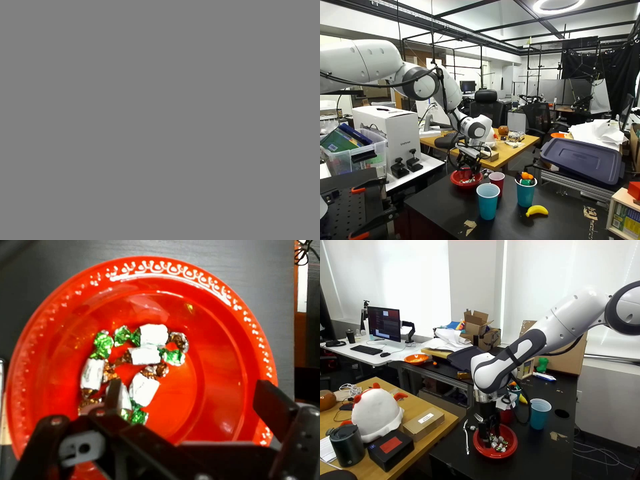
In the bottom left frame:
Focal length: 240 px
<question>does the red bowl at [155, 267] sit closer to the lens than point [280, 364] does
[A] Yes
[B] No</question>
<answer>A</answer>
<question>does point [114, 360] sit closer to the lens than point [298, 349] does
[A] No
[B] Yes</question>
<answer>B</answer>
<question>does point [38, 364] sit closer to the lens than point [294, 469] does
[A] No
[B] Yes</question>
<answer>A</answer>
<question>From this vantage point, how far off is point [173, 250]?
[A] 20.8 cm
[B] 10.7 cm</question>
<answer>A</answer>
